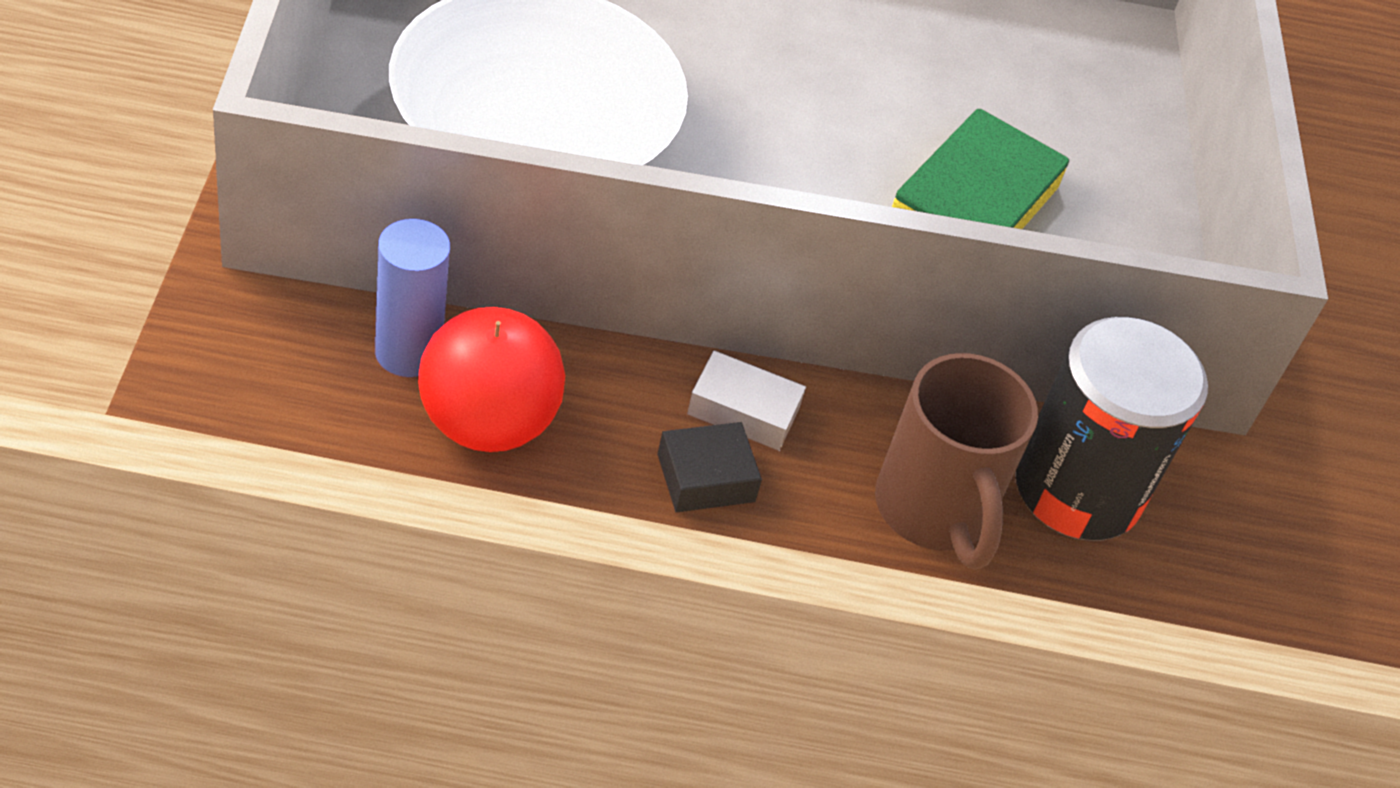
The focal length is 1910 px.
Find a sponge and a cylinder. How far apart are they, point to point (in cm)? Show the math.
Sponge: pixel (985, 175), depth ~ 118.5 cm
Cylinder: pixel (410, 293), depth ~ 99.8 cm
Offset in the image plane ~ 33.9 cm
Depth offset = 118.5 - 99.8 = 18.7 cm
Distance = sqrt(offset in the image plane**2 + depth offset**2) = sqrt(33.9**2 + 18.7**2) = 38.7 cm
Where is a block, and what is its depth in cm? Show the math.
Position in the image: (746, 399)
Edge pixels: (698, 381), (793, 419)
Size in pixels = sqrt((793 - 698)**2 + (419 - 381)**2) = 102 px
Physical size ~ 5.7 cm
Depth = focal length * physical size / size in pixels = 1910 * 5.7 / 102 = 106.7 cm
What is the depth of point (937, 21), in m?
1.31
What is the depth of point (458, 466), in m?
1.02
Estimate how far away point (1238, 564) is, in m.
1.06
